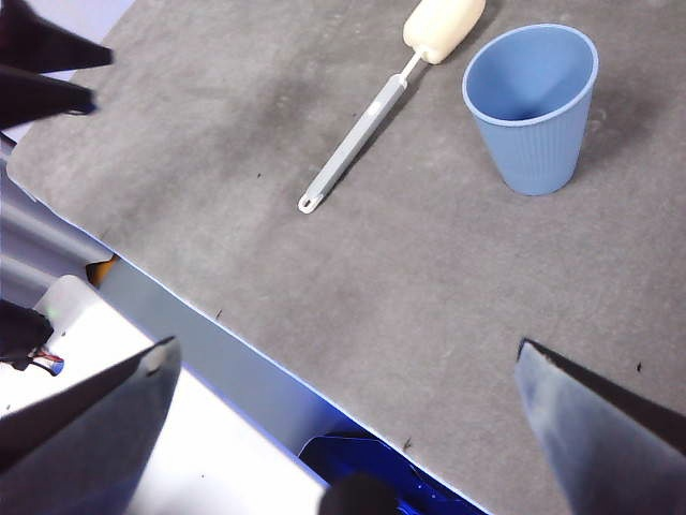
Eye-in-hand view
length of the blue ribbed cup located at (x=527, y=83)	4 in
